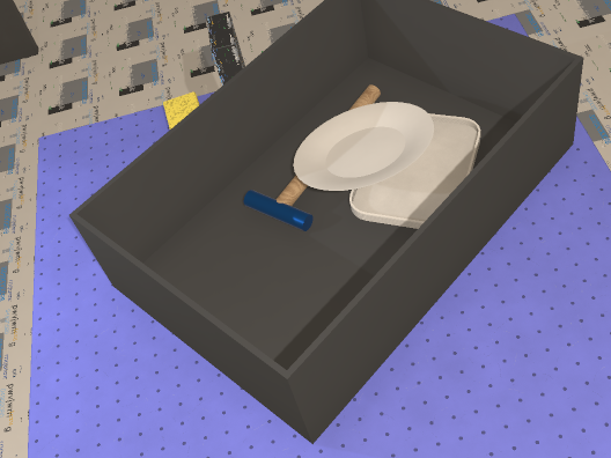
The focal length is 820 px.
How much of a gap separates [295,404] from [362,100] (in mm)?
581

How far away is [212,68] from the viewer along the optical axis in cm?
265.9

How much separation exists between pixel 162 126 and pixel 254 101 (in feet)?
0.773

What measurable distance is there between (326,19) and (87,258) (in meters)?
0.529

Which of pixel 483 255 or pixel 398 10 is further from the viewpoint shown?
pixel 398 10

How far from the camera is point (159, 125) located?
4.630 ft

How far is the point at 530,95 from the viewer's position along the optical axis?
120.8 cm

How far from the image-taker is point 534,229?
3.757 ft

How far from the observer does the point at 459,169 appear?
1.228 meters

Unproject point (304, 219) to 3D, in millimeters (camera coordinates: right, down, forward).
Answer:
(-1, -14, 1189)

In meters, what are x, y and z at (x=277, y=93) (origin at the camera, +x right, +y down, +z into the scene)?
(-0.045, -0.214, 1.278)

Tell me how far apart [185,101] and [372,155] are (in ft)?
1.190

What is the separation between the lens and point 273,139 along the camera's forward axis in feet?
4.351

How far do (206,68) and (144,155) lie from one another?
1602mm

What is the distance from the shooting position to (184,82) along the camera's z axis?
2640 millimetres

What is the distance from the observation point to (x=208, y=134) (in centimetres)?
120.2

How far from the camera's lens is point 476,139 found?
126.0 cm

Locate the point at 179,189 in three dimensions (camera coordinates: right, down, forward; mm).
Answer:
(-186, -59, 1209)

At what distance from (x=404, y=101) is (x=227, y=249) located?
39.1 centimetres
